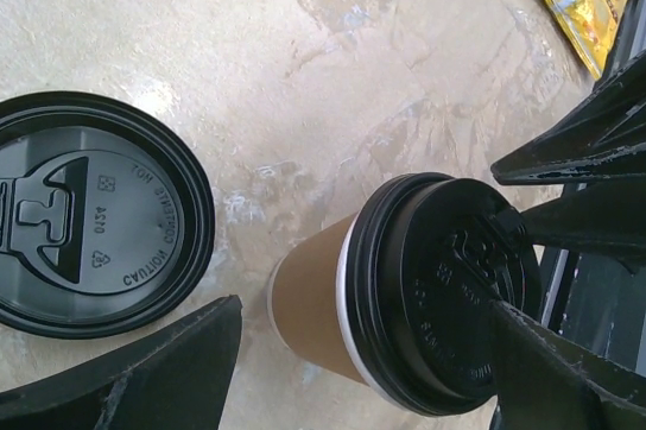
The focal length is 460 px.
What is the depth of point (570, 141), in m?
0.170
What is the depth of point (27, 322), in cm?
15.6
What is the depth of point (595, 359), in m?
0.097
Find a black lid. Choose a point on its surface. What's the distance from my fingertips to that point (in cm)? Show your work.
Where the fingertips would meet: at (361, 310), depth ≈ 14.8 cm
Black lid: at (107, 201), depth ≈ 18.5 cm
Forward = object depth − fingertip depth = 18.5 − 14.8 = 3.7 cm
Right of the fingertips ≈ -10.5 cm
Down from the fingertips ≈ -3.8 cm
Straight-line distance = √(forward² + right² + down²) = √(3.7² + (-10.5)² + (-3.8)²) = 11.8 cm
